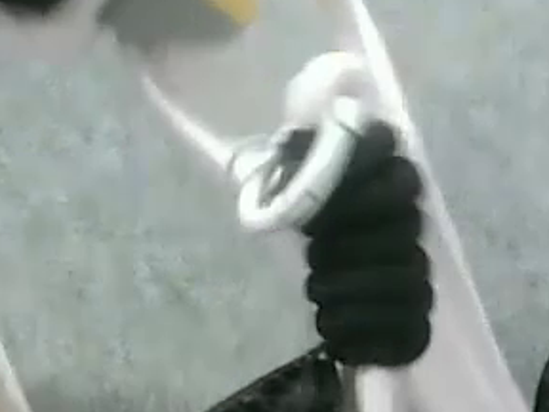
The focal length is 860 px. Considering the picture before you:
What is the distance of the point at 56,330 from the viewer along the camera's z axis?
365 millimetres

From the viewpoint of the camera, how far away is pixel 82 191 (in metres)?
0.404

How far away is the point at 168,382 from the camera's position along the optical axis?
0.349m

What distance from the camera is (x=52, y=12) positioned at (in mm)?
175

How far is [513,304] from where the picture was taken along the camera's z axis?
1.192ft

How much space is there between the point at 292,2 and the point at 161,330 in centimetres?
20.1

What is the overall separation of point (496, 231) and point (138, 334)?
0.532ft

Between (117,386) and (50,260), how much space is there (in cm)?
6.7

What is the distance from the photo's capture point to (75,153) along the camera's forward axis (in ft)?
1.369

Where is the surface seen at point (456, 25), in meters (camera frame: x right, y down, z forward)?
(0.097, -0.097, 0.461)

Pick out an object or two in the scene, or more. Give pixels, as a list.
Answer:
- white ring (298, 163)

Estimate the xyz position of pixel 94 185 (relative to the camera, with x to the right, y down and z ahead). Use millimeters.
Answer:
(-80, -9, 406)

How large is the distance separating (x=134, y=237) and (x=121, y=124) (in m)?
0.064

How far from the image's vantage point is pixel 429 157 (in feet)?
1.346

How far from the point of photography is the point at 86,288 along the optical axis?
375 millimetres
